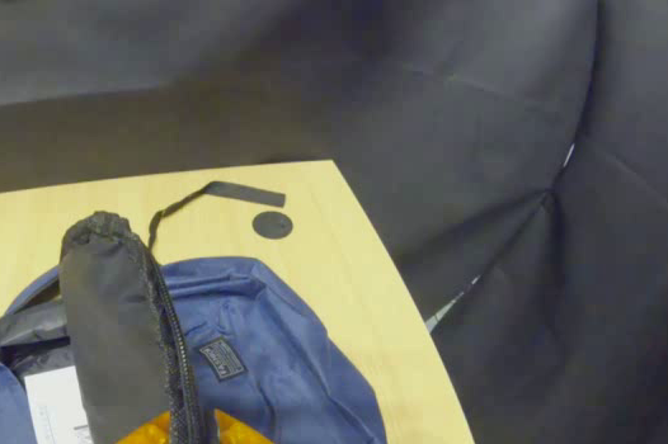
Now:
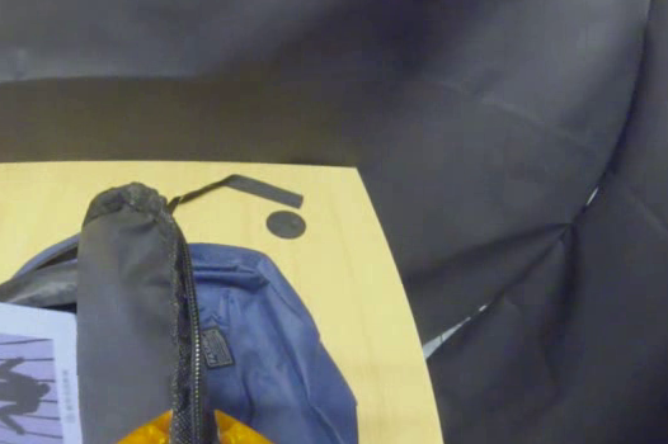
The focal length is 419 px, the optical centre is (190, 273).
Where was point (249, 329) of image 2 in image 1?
[255, 334]
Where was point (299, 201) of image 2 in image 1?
[281, 199]
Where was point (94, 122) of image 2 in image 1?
[65, 143]
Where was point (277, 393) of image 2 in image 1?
[295, 394]
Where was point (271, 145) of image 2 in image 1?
[246, 147]
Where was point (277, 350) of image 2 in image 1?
[287, 352]
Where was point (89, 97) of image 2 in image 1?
[57, 118]
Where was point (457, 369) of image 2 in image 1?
[461, 345]
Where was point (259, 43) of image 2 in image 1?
[223, 47]
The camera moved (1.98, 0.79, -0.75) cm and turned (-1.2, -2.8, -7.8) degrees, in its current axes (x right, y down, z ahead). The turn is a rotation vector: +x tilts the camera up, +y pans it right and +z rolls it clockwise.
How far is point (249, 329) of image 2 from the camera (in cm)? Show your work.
Match in image 1: (255, 334)
Lens distortion: too large to triangulate
Depth ≈ 40.8 cm
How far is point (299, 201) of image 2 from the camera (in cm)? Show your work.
Match in image 1: (281, 199)
Lens distortion: too large to triangulate
Depth ≈ 60.1 cm
